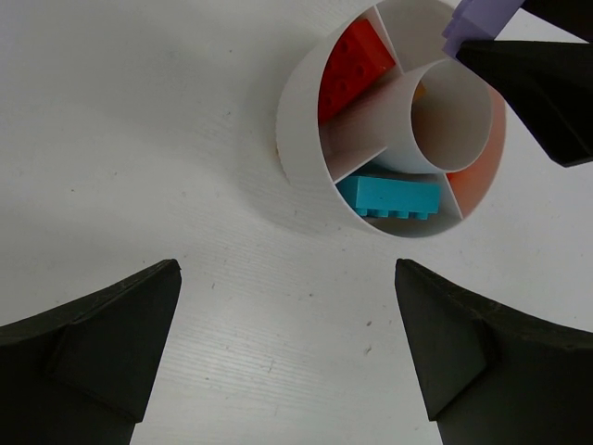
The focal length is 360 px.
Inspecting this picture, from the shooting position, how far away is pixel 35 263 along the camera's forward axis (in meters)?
0.233

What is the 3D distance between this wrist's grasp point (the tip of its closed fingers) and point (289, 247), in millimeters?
151

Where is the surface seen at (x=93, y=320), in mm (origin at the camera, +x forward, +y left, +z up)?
(89, 51, -23)

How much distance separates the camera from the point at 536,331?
0.072m

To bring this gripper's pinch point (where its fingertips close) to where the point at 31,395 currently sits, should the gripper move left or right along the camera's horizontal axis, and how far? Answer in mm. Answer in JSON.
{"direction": "left", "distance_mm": 46}

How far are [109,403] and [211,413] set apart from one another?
0.223 m

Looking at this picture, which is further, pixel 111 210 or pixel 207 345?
pixel 207 345

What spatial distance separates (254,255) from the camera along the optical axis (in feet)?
0.951

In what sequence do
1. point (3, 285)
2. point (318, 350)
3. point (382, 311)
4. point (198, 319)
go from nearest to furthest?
point (3, 285) < point (198, 319) < point (318, 350) < point (382, 311)

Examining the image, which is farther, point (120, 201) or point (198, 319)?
point (198, 319)

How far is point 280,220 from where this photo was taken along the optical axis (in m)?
0.295

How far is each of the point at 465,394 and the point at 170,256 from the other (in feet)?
0.733

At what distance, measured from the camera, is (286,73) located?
280 millimetres

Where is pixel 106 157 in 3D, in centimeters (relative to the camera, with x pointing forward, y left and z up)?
(24.0, 12.9, 4.7)

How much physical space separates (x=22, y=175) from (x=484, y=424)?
0.882 ft

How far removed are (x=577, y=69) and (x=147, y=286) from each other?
0.179 meters

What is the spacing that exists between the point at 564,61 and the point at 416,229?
124 mm

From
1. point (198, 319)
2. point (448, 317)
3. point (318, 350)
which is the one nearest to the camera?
point (448, 317)

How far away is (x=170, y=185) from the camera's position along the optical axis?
0.847 ft

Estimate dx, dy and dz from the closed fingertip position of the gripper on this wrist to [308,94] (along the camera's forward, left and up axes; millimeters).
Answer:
(53, -11, 91)

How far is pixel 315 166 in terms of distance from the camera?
20.7 cm

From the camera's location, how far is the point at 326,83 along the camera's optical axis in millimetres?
225

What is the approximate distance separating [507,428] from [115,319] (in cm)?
9.8

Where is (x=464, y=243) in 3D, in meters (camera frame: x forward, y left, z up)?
(0.378, -0.173, -0.016)

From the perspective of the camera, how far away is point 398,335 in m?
0.359

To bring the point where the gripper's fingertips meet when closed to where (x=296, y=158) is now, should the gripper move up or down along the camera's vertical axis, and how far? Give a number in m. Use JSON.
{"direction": "up", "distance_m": 0.059}

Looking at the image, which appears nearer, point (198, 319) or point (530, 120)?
point (530, 120)
